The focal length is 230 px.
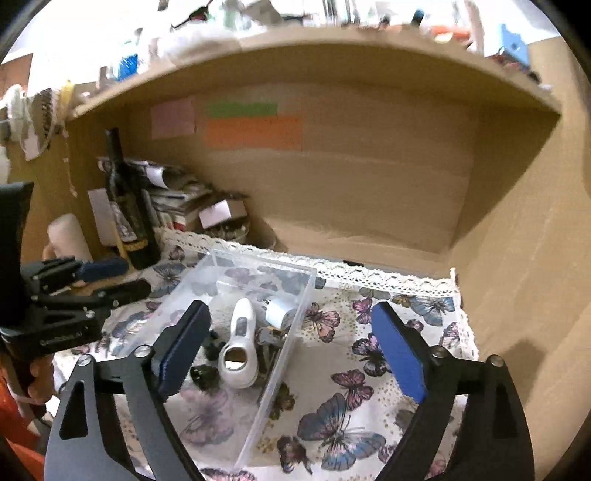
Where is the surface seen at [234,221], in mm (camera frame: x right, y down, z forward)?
(-114, -50, 461)

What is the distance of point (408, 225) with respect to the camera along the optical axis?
0.39 metres

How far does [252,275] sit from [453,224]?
0.39 meters

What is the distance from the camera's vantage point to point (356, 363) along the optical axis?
25.7cm

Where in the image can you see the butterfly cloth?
[351,370]

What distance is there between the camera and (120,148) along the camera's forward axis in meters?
0.31

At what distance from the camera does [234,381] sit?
19.9 centimetres

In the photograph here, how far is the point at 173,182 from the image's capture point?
16.84 inches

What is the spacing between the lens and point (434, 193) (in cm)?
34.4

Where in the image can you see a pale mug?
[68, 237]

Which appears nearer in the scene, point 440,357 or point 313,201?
point 440,357

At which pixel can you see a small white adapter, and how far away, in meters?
[278,310], 0.290 meters

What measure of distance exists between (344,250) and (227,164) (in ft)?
0.99

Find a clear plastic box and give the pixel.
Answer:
(296, 307)

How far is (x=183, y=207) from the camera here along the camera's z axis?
402 millimetres

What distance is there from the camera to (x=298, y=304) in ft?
1.06

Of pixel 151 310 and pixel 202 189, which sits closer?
pixel 151 310

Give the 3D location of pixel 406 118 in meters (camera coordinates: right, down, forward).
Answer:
(0.193, -0.210, 0.298)

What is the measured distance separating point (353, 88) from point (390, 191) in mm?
193

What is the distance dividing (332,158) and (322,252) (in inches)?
7.75

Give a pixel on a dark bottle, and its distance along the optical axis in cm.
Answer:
(127, 207), 34.2 cm

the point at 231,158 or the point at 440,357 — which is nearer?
the point at 440,357
